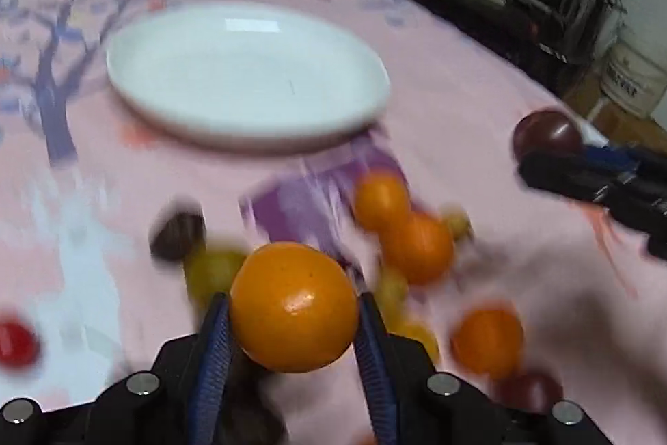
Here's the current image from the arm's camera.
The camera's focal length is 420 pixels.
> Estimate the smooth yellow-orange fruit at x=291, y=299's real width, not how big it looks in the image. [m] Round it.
~0.03 m
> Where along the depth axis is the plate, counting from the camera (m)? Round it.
~0.38 m
